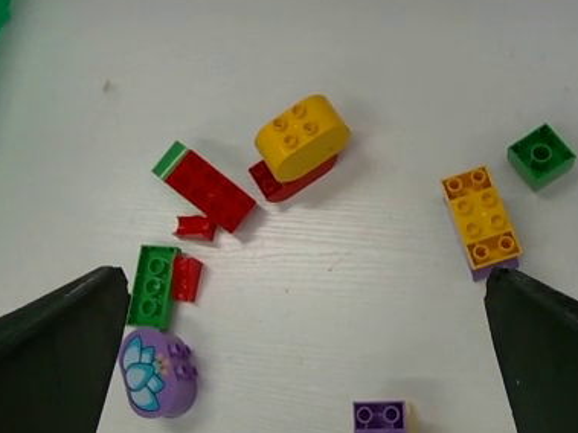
**Question:** Estimate the distance between the camera and the spot at pixel column 430, row 51. Use centimeters. Just the number.
**Answer:** 46.5

**Question:** How far away from the viewer does the spot at pixel column 517, row 147 sit in centimeters? Just the number.
**Answer:** 40.1

**Question:** In this image, is the spot at pixel column 418, row 137 over 80cm away from the camera? (yes/no)
**Answer:** No

**Question:** Is the spot at pixel column 481, row 162 less than 58cm away from where the picture was taken? (yes/no)
**Answer:** Yes

**Question:** does the spot at pixel column 543, row 57 sit further than 19cm away from the lens
(yes/no)
**Answer:** Yes

**Question:** How far is the spot at pixel column 418, row 137 away from the spot at pixel column 430, row 51 in centimeters? Just the number.
**Answer:** 7.5

**Question:** For this image, determine the depth of the spot at pixel column 307, row 413. Use centimeters. Just the number.
**Answer:** 40.9

